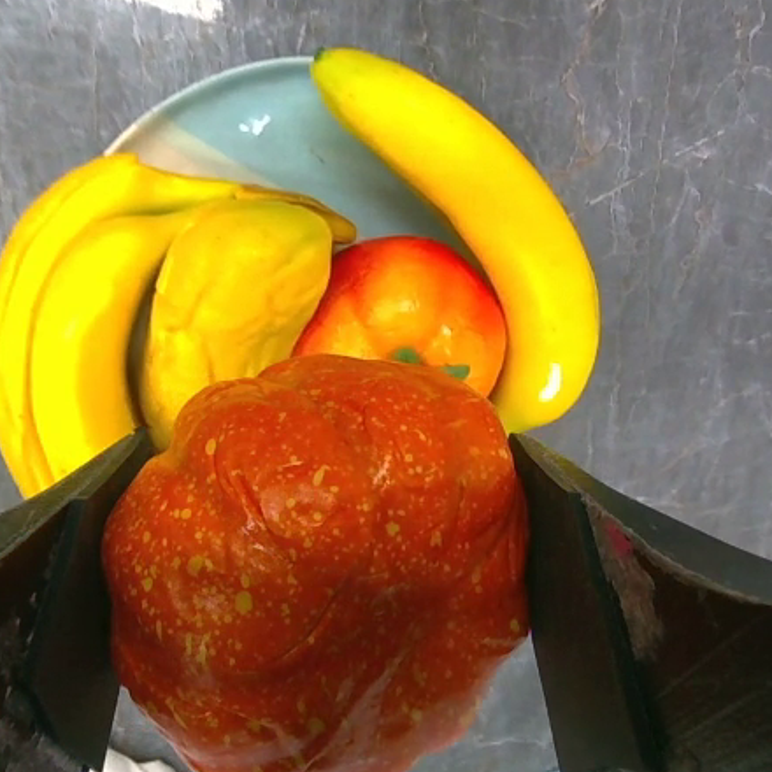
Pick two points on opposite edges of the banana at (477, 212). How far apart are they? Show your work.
True size ~ 13.4 cm
Opposite edges: (394, 61), (578, 396)
Apparent size = sqrt((578 - 394)**2 + (396 - 61)**2) = 382 px
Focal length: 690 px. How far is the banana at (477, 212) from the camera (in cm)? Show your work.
Depth = focal length * true size / apparent size = 690 * 13.4 / 382 = 24.2 cm
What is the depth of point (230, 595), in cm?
9.5
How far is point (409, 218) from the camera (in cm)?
28.8
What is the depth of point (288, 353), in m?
0.227
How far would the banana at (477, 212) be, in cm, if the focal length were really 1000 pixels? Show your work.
Depth = focal length * true size / apparent size = 1000 * 13.4 / 382 = 35.1 cm
